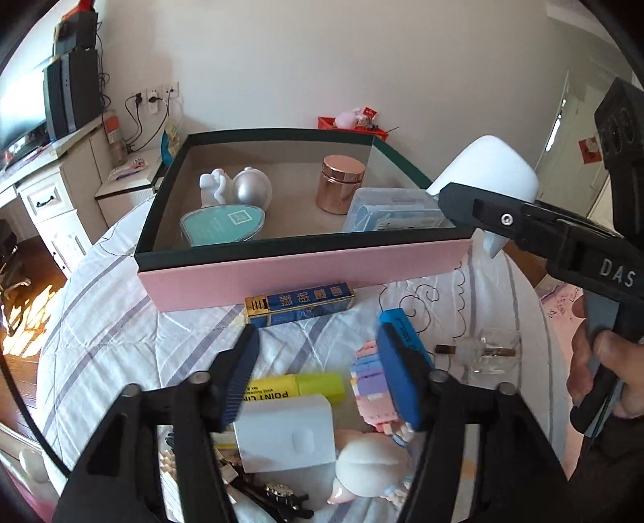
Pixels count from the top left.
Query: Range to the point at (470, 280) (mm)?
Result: 232 mm.
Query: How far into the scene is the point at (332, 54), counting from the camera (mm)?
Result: 932 mm.
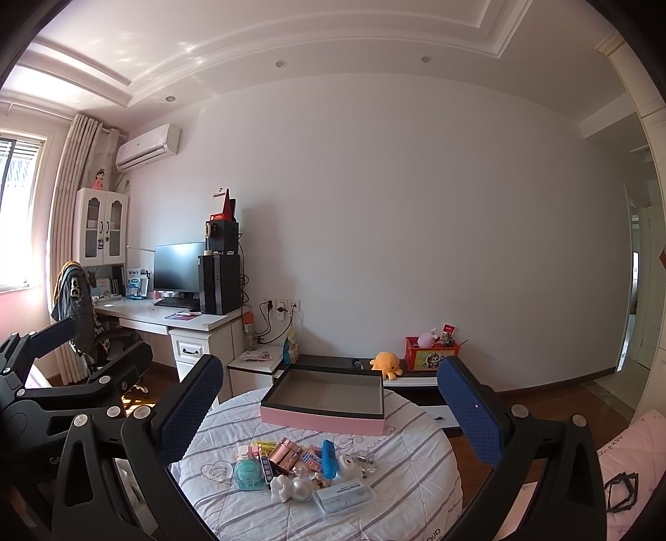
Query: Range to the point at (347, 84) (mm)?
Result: 1567 mm.
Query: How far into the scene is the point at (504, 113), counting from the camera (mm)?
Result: 1401 mm.
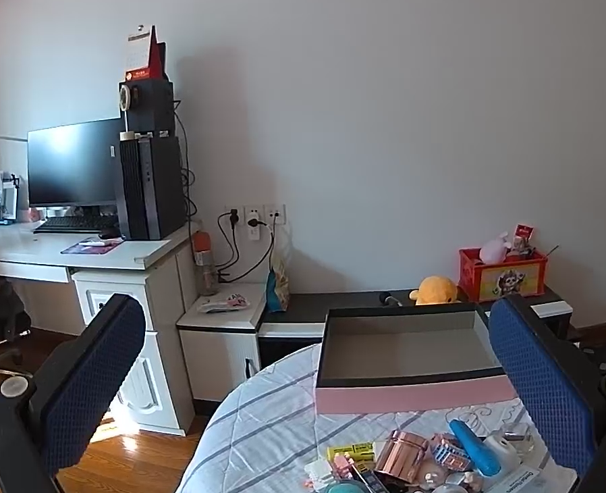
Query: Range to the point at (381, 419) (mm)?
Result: 532 mm.
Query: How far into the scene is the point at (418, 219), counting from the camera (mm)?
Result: 1691 mm.
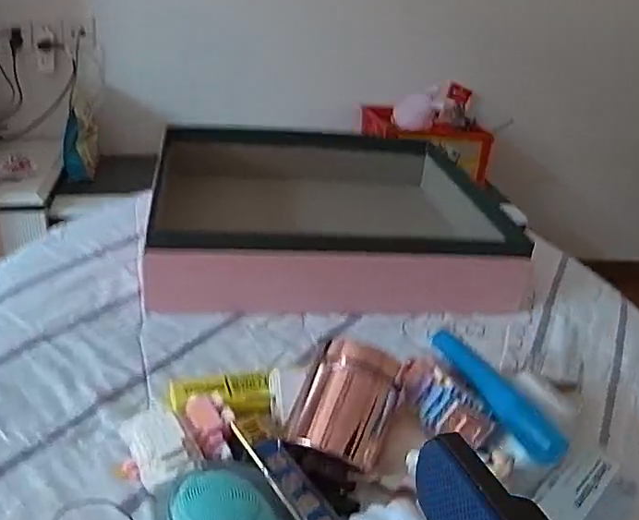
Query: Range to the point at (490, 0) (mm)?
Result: 1525 mm.
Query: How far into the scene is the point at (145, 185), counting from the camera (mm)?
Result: 1330 mm.
